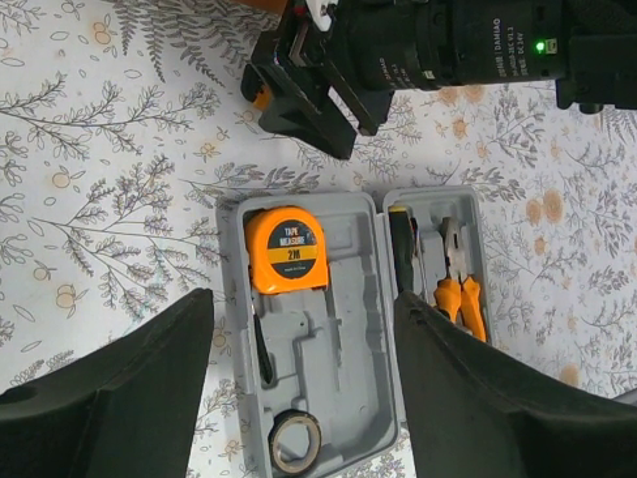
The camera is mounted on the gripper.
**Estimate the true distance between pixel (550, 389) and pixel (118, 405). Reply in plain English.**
The real-world distance between pixel (550, 389) and pixel (118, 405) is approximately 66 mm.

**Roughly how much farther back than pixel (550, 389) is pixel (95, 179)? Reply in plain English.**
In this image, pixel (95, 179) is behind pixel (550, 389) by roughly 225 mm.

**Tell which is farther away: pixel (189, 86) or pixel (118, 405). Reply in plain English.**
As for pixel (189, 86) and pixel (118, 405), the farther away is pixel (189, 86).

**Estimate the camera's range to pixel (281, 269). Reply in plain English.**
Measured from the camera, pixel (281, 269) is 342 mm away.

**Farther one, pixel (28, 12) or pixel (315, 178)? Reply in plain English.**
Between pixel (315, 178) and pixel (28, 12), the one that lies farther from the camera is pixel (315, 178).

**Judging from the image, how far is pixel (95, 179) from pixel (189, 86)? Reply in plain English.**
Going straight from pixel (95, 179) to pixel (189, 86) covers 90 mm.

